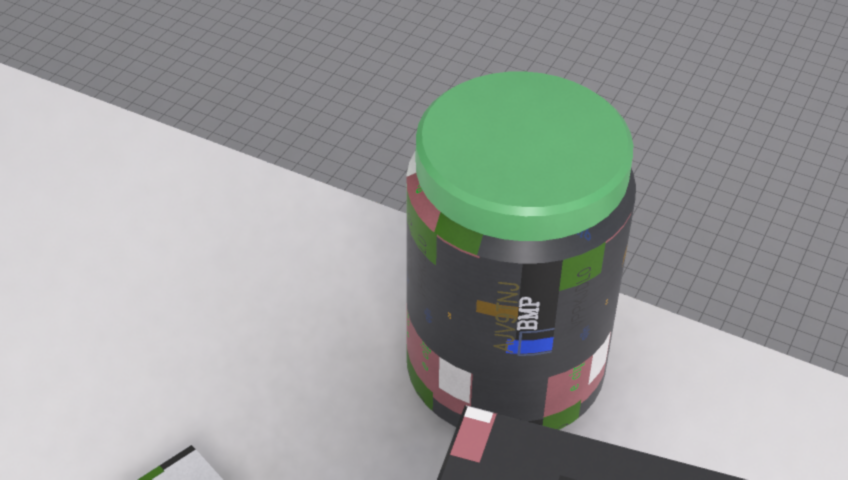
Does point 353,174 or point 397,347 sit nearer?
point 397,347

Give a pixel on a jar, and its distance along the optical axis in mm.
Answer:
[516,247], 418 mm

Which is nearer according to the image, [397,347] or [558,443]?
[558,443]

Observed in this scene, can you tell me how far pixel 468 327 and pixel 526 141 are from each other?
0.067 metres

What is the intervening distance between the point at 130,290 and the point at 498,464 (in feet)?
1.134

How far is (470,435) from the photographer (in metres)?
0.230

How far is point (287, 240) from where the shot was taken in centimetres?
56.5

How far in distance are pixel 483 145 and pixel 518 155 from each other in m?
0.012

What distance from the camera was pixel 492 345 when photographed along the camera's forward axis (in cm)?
44.9

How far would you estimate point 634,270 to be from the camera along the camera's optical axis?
56.56 inches

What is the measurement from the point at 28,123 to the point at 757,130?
1152 mm

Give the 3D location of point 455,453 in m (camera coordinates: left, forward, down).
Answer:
(-0.005, 0.227, 0.037)

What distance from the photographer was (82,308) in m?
0.536

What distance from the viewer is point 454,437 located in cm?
23.0

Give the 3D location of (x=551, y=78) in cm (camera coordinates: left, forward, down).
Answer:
(-4.4, 45.2, -5.5)

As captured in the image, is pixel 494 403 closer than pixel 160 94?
Yes

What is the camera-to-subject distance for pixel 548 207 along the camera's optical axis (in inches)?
16.05

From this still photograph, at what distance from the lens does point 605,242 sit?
1.396ft
